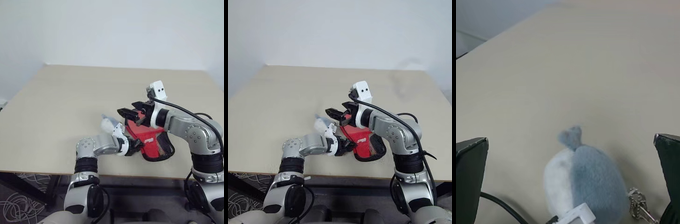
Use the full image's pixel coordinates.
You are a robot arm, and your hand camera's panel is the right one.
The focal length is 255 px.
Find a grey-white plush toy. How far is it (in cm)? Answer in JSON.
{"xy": [586, 183], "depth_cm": 18.7}
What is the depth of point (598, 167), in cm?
19.2
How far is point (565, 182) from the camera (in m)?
0.194
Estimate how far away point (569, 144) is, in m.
0.206
